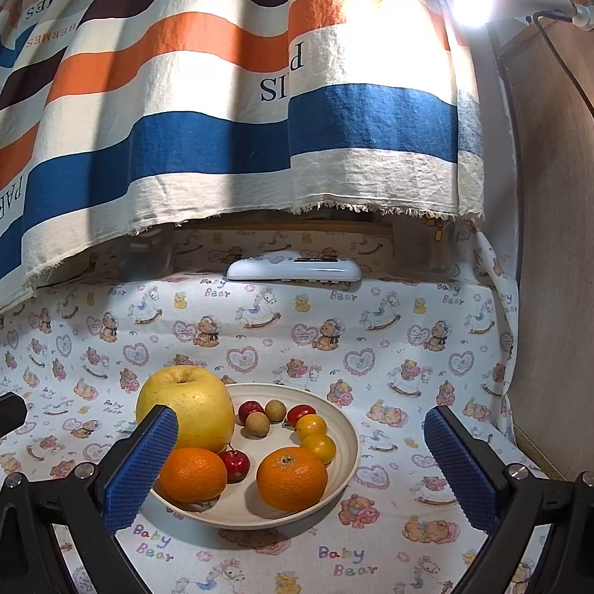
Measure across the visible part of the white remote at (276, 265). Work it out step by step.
Physical size ≈ 13.8 cm
Edge pixels: (229, 265), (359, 266)
Apparent size = √((359 - 229)² + (266 - 265)²) = 130 px
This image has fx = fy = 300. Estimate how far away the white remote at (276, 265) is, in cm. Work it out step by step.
Distance = focal length × physical size / apparent size = 300 × 13.8 / 130 = 31.8 cm
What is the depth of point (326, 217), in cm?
44.5
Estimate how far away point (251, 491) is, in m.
0.20
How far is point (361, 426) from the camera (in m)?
0.30
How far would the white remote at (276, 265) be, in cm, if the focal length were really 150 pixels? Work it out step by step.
Distance = focal length × physical size / apparent size = 150 × 13.8 / 130 = 15.9 cm
